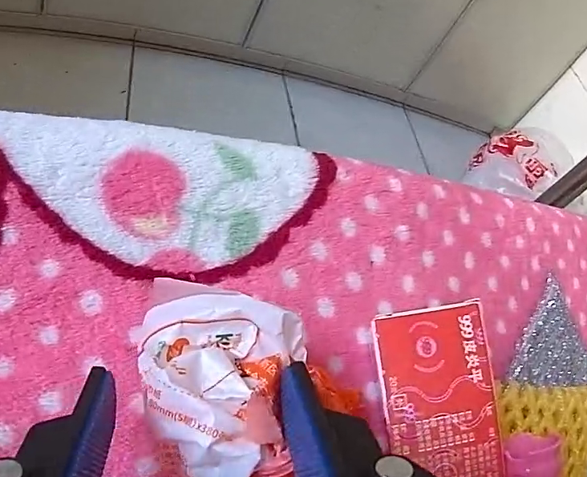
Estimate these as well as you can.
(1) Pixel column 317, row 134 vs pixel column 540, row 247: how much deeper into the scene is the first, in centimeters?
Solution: 72.7 centimeters
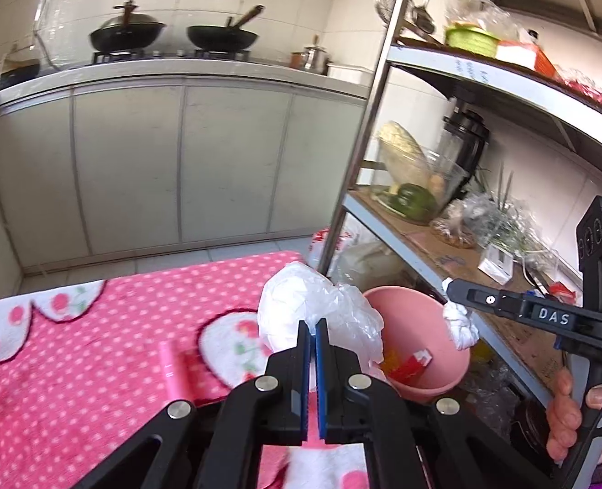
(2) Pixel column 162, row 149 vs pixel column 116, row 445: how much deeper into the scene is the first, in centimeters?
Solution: 68.1 centimeters
